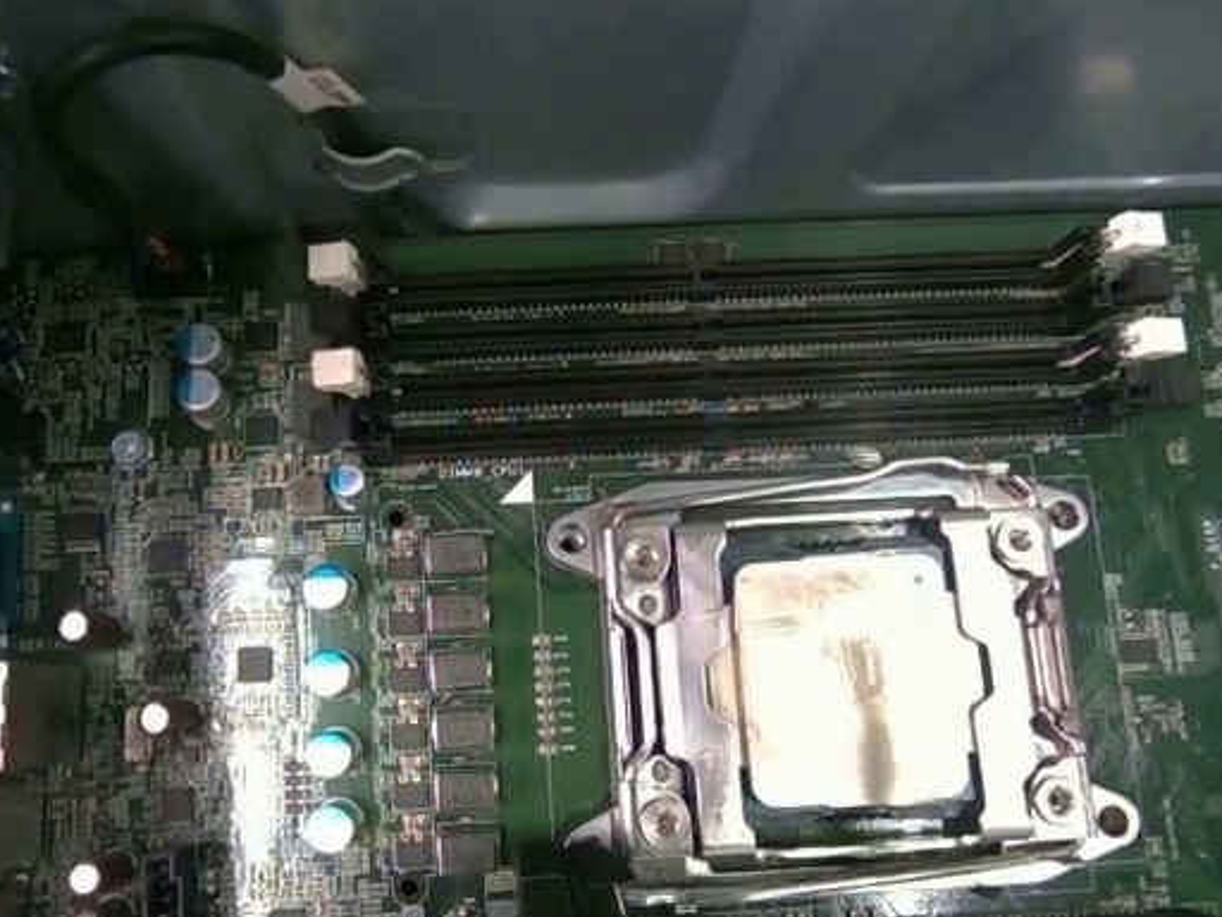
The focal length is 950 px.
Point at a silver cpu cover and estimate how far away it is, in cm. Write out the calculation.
Location: (843, 698)
Edge pixels: (609, 704), (1068, 662)
Size in pixels = sqrt((1068 - 609)^2 + (704 - 662)^2) = 461 px
Physical size ≈ 8.3 cm
Depth = focal length * physical size / size in pixels = 950 * 8.3 / 461 = 17.1 cm
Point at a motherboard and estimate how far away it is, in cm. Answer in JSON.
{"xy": [435, 562], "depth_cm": 17.1}
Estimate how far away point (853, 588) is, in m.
0.168
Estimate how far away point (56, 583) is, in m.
0.174
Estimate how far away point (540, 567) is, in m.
0.176
